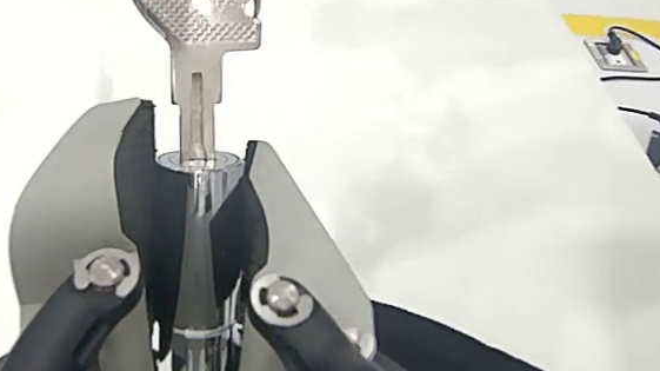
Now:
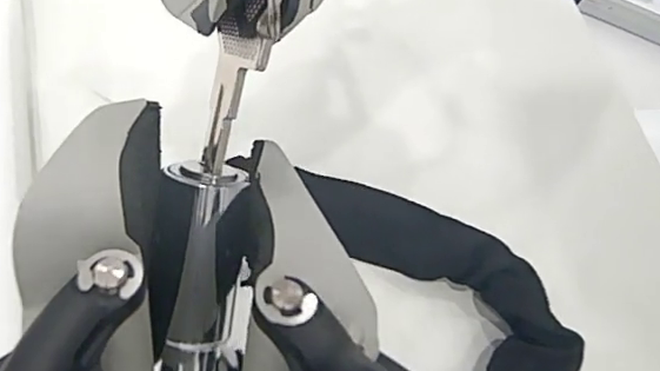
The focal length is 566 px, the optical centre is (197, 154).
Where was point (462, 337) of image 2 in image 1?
out of view
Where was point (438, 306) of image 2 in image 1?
out of view
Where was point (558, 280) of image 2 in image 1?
out of view
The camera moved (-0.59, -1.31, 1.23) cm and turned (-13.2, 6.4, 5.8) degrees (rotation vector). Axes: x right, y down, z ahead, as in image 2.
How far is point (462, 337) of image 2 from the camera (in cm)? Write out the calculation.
In image 1: out of view, so can't triangulate
Depth ≈ 24.9 cm
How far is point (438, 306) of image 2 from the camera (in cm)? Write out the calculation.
In image 1: out of view, so can't triangulate
Depth ≈ 25.5 cm
